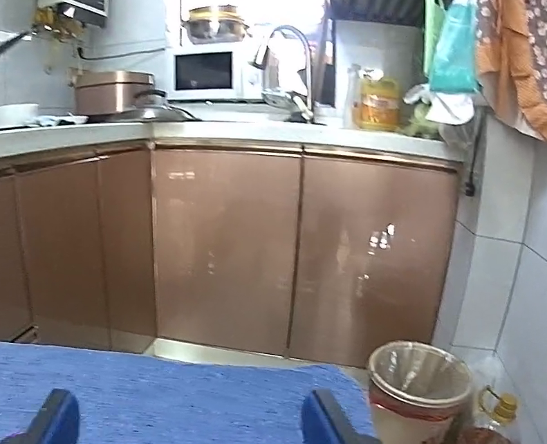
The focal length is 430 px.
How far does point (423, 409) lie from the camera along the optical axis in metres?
0.832

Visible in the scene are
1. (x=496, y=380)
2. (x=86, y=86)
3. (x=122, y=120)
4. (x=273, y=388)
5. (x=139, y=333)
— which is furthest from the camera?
(x=86, y=86)

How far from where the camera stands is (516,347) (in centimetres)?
89.9

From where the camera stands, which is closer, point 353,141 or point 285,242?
point 353,141

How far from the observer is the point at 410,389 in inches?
40.65

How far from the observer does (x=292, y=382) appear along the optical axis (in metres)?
0.554

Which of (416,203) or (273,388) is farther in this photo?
(416,203)

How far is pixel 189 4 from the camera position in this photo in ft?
5.752

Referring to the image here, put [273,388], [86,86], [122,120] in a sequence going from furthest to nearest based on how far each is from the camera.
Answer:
[86,86] → [122,120] → [273,388]

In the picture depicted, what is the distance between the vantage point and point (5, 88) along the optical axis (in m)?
1.234

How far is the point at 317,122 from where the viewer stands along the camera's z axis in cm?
163.3

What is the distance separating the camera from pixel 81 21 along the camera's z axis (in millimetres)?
1496

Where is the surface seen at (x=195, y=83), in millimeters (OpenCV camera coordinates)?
(-306, -589, 1701)

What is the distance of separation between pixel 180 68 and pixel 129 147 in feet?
2.487

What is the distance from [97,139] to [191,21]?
1.027 metres

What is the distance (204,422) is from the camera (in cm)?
45.6

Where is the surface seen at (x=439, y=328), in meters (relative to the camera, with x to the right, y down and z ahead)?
(0.511, 0.300, 1.186)

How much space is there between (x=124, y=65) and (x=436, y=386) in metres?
1.714

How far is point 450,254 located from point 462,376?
368 millimetres

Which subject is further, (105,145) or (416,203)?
(416,203)

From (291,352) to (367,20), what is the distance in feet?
4.297

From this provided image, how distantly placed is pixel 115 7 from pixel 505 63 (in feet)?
5.300

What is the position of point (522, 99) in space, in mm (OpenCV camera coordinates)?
(560, -285, 799)
